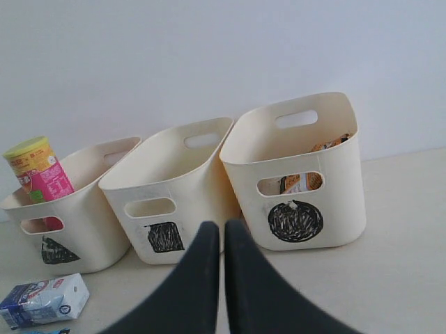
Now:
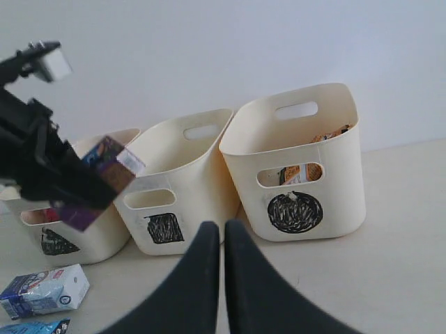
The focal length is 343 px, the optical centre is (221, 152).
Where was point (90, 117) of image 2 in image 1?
[91, 125]
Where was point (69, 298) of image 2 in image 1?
[69, 307]
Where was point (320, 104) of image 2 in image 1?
[319, 113]
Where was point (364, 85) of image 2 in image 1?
[363, 94]
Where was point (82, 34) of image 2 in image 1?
[84, 44]
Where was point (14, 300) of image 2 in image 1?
[13, 310]
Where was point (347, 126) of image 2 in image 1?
[347, 135]
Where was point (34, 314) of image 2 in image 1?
[34, 324]
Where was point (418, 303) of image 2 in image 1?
[419, 313]
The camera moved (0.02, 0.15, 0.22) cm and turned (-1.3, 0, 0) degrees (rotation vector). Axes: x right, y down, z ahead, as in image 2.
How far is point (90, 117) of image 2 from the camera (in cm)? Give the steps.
In image 1: (91, 125)
Lens distortion: small
With the camera's turn undone = (91, 125) rotated by (1.3, 0, 0) degrees = (91, 117)
Parallax in x = 91 - 90 = 1 px, too small to triangulate
Depth ≈ 71.4 cm
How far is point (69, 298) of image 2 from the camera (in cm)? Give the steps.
In image 1: (69, 307)
Lens distortion: small
With the camera's turn undone = (69, 307) rotated by (1.3, 0, 0) degrees = (71, 298)
Parallax in x = 71 - 69 = 2 px, too small to triangulate
Depth ≈ 46.3 cm
